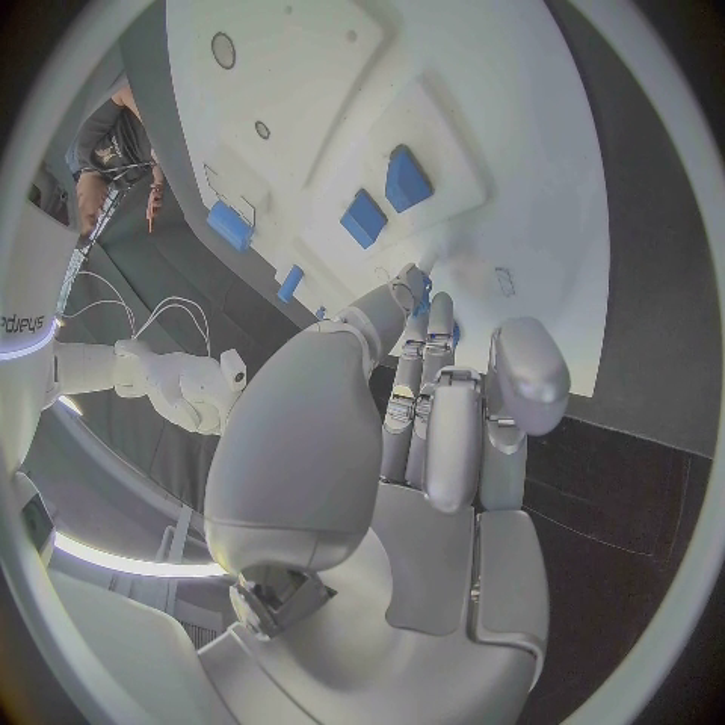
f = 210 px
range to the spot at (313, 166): 4.1 inches.
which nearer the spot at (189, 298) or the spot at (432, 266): The spot at (432, 266).
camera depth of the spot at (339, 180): 4.2 inches.
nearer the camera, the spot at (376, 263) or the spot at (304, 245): The spot at (376, 263).
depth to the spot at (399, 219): 4.2 inches.
